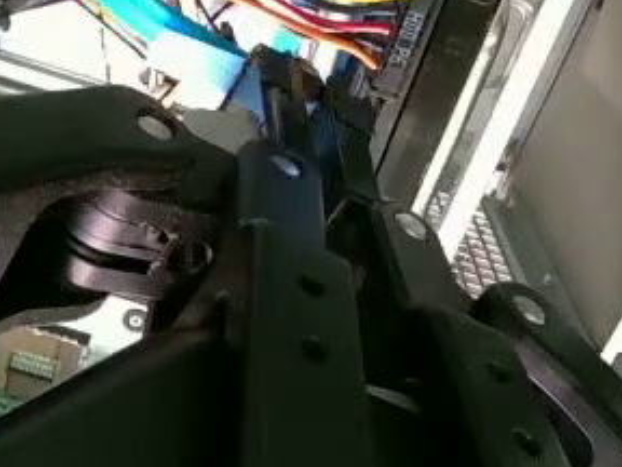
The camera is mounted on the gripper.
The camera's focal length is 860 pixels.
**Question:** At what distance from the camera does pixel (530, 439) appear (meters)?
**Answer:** 0.089 m.

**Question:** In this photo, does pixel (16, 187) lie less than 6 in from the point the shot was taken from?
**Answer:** Yes.

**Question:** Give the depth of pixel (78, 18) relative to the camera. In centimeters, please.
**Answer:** 32.6 cm.

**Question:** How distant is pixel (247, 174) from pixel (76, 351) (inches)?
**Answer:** 11.6 in.

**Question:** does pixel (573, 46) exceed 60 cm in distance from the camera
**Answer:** No.

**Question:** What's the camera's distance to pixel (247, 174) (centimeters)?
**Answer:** 11.6 cm.

